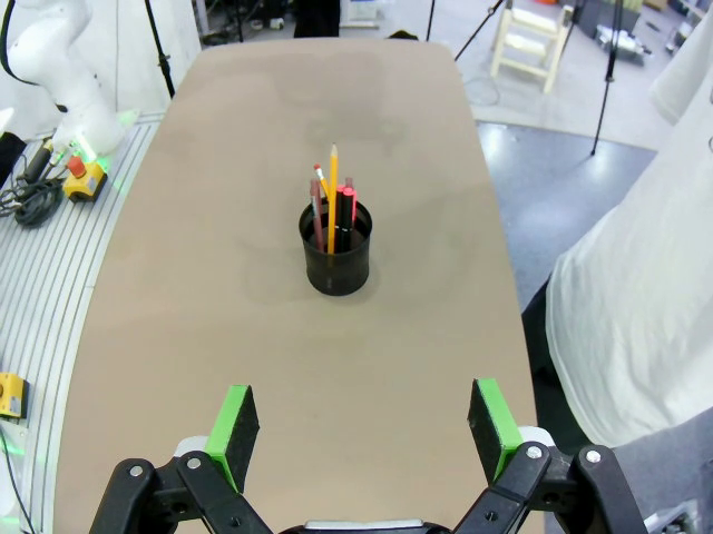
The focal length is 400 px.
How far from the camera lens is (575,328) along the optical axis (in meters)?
0.545

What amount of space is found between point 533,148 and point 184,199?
2.035 meters

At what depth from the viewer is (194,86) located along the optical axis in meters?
0.747

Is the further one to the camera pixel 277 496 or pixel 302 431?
pixel 302 431

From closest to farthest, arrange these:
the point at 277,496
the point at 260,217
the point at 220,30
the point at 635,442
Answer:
the point at 277,496 → the point at 260,217 → the point at 635,442 → the point at 220,30

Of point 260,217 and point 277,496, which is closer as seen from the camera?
point 277,496

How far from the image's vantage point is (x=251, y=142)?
0.652 metres

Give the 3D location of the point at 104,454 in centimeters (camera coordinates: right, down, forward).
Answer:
(-31.3, 21.7, 39.7)

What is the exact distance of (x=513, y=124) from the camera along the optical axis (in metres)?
2.161

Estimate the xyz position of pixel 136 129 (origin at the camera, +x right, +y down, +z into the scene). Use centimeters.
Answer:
(-56.6, -38.1, 87.9)

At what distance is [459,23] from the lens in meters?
2.757

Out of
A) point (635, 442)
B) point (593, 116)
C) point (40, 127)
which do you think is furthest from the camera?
point (593, 116)

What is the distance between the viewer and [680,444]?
121.7cm

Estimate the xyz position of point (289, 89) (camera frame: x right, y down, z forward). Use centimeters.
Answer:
(-13.6, -37.3, 73.1)

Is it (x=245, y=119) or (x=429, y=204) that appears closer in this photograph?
(x=429, y=204)

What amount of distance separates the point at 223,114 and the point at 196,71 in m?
0.202

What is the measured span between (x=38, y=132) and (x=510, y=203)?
77.67 inches

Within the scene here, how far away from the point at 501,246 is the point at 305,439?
37.2 centimetres

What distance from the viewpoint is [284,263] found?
1.761 ft

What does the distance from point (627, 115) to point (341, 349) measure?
3.040 meters

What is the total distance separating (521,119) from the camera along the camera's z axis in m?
2.185

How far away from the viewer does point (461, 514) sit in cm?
38.2

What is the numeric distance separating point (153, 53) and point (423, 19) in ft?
8.090
